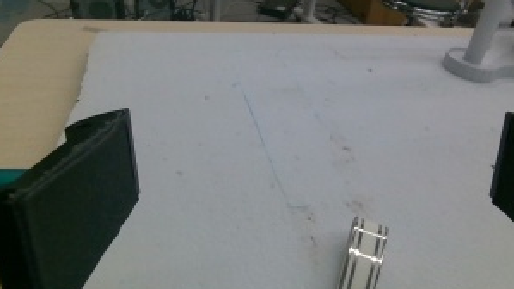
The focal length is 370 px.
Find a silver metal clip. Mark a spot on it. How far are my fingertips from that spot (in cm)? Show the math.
Where the fingertips would meet: at (311, 125), depth ≈ 11.2 cm
Silver metal clip: at (363, 260), depth ≈ 17.2 cm
Ahead = object depth − fingertip depth = 17.2 − 11.2 = 6.0 cm
Right of the fingertips ≈ 3.0 cm
Down from the fingertips ≈ 6.6 cm
Distance = √(ahead² + right² + down²) = √(6.0² + 3.0² + 6.6²) = 9.4 cm
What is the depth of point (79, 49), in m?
0.395
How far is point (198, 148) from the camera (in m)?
0.256
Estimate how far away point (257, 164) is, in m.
0.250
